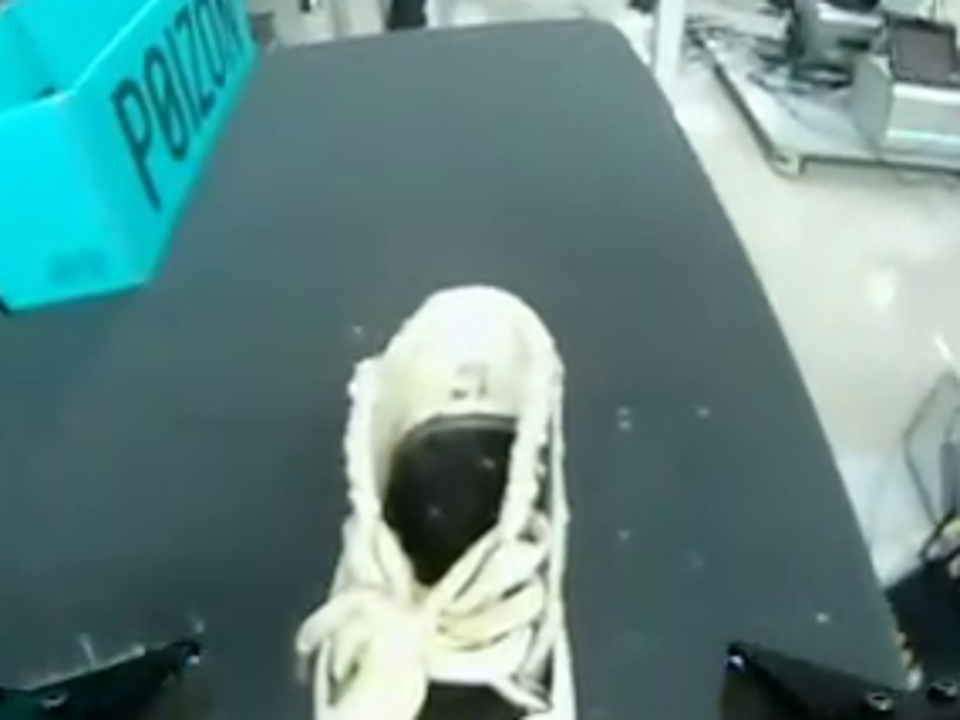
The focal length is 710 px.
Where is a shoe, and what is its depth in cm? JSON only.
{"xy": [436, 640], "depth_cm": 21.7}
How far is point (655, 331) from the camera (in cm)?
40.2
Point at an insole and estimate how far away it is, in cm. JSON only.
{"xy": [446, 492], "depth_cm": 25.4}
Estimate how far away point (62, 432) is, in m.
0.378
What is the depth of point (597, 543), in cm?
31.9
